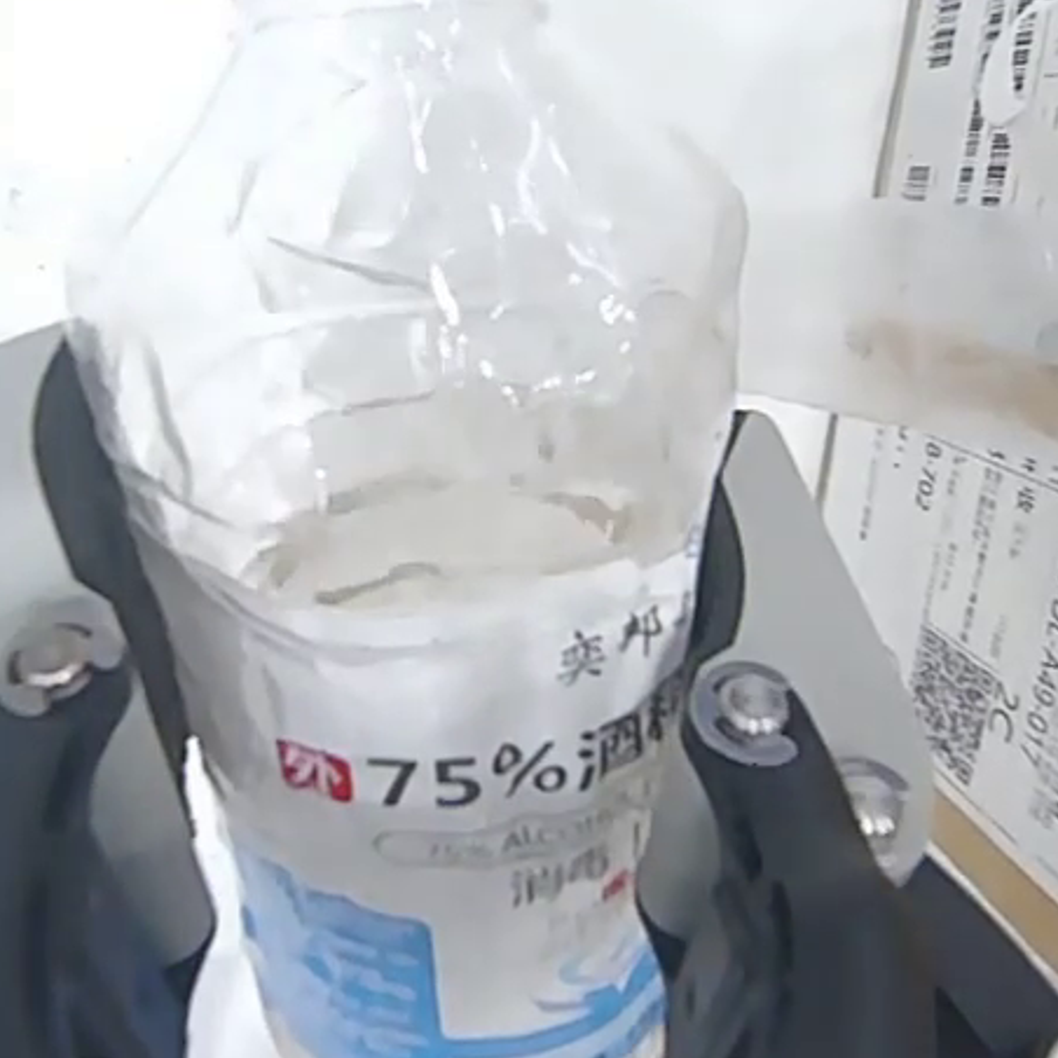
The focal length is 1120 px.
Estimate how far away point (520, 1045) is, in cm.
12.5
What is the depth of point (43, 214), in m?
0.27
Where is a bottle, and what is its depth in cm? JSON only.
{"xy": [406, 345], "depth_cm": 8.9}
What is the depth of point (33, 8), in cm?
26.0
